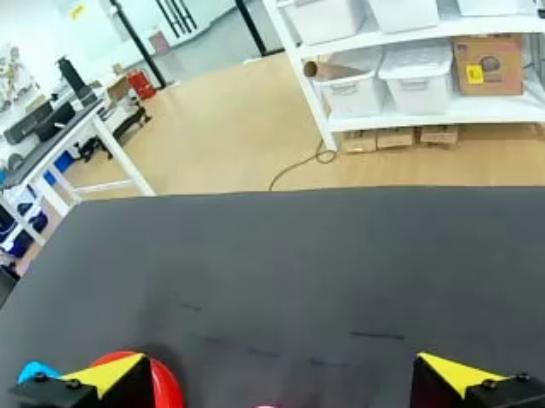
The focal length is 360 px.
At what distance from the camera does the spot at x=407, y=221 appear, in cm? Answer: Roughly 35.5 centimeters.
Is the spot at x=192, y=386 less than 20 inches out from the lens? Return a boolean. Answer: True
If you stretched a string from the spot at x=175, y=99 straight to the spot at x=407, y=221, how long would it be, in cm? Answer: About 368.9 centimeters.
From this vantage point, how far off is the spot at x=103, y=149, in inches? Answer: The spot at x=103, y=149 sits about 152.3 inches away.
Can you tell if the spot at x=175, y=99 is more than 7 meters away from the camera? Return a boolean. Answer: False
